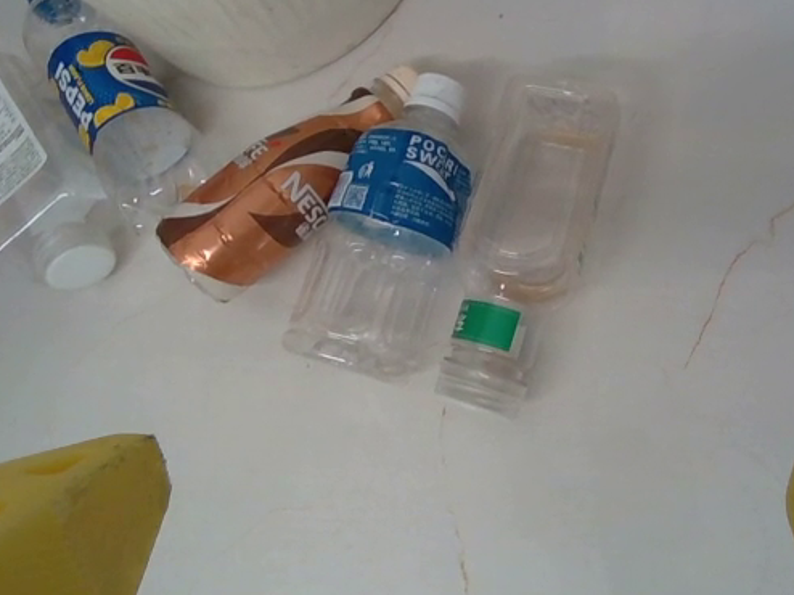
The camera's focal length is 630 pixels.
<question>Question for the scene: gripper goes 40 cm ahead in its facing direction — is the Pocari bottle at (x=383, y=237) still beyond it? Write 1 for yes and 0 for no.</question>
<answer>0</answer>
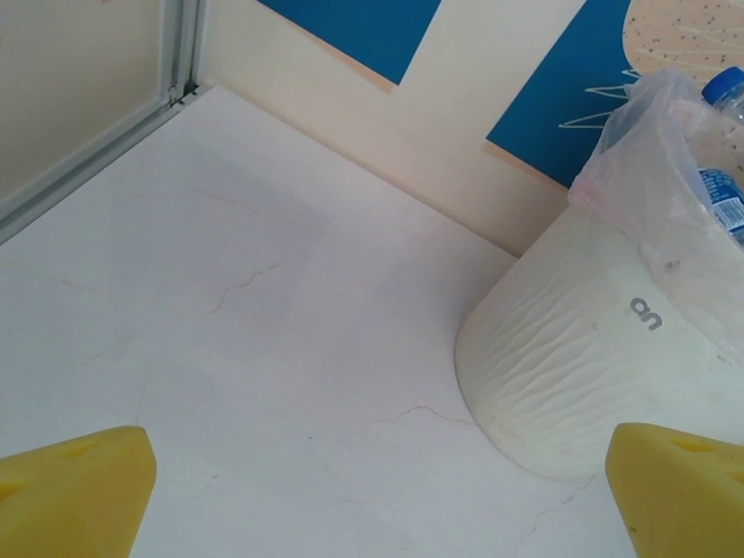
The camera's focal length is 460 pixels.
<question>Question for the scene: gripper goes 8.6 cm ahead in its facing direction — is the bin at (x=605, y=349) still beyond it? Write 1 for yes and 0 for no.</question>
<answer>1</answer>
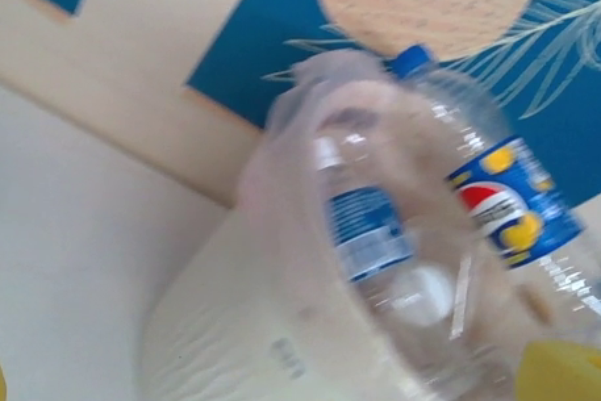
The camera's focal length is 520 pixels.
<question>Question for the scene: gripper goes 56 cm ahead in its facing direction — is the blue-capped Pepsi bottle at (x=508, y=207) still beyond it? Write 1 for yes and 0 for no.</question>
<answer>0</answer>
